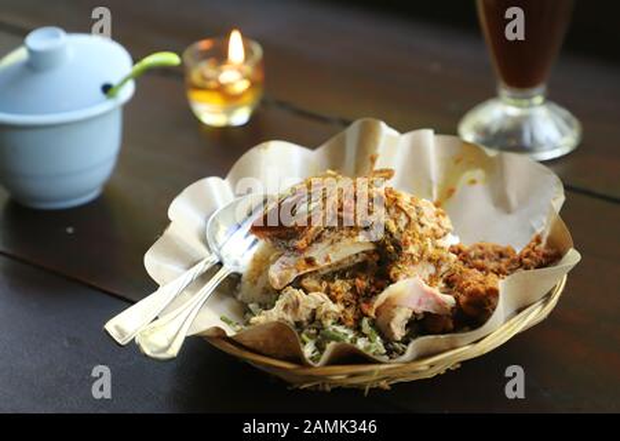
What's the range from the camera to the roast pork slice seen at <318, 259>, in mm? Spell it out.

Eight hundred sixteen millimetres.

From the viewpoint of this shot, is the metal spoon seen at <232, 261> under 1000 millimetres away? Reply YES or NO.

YES.

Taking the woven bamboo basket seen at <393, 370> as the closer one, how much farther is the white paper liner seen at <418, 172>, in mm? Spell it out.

One hundred ninety-five millimetres.

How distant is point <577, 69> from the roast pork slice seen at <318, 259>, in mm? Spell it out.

Four hundred thirty-four millimetres.

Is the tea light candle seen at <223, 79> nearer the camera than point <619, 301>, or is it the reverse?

Point <619, 301>.

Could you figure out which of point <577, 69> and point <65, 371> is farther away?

Point <577, 69>.

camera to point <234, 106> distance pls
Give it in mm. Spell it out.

One thousand ninety-two millimetres.

